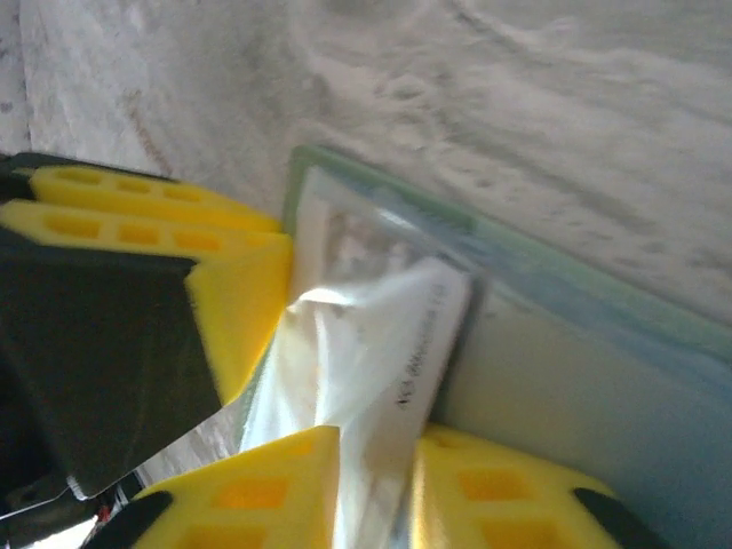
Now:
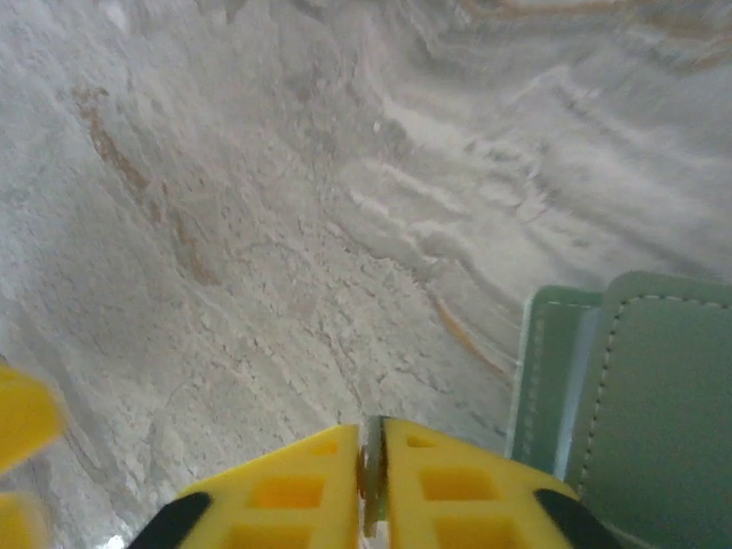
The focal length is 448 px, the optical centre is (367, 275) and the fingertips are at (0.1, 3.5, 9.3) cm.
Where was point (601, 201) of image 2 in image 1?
[500, 128]
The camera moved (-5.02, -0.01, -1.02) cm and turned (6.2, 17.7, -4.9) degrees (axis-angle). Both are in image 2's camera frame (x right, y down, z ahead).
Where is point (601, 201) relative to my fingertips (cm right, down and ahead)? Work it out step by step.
Match in image 1: (500, 128)
Lens distortion: small
With the camera's turn undone = (500, 128) rotated by (-6.2, -17.7, 4.9) degrees = (365, 191)
Disparity in x = 365 - 601 = -236 px
Pixels from centre = 365 - 367 = -2 px
Depth = (focal length * move right - pixels from centre * move ahead) / disparity = (448 * (-5.02) - (-2) * (-1.02)) / (-236) = (-2248.96 - 2.04) / (-236) = -2251 / (-236) = 9.5 cm
Right of the camera = (x - centre x) * depth / focal length = (601 - 367) * 9.5 / 448 = 5.0 cm
Down from the camera = (y - centre y) * depth / focal length = (201 - 275) * 9.5 / 448 = -1.6 cm
From the fingertips = (right, down, depth) - fingertips = (5.0, -1.6, 9.5) - (0.1, 3.5, 9.3) = (4.9, -5.1, 0.2) cm
Is that point where the fingertips would close? no
